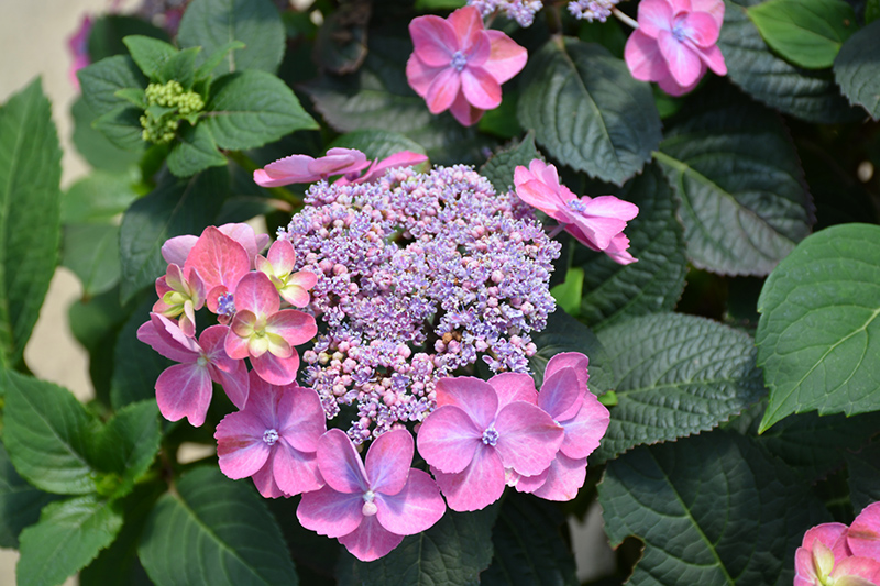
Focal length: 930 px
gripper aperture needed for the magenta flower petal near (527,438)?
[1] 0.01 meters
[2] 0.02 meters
2
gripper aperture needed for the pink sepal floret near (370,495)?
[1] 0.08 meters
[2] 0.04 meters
2
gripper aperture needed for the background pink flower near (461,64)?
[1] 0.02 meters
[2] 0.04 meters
2
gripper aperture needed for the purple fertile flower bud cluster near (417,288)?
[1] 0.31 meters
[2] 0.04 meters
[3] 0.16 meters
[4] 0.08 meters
4
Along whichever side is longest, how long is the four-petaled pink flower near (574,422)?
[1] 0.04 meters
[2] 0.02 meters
1
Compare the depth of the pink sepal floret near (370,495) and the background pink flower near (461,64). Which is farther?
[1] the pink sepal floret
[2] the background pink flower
2
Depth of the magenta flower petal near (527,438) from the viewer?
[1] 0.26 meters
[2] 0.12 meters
1
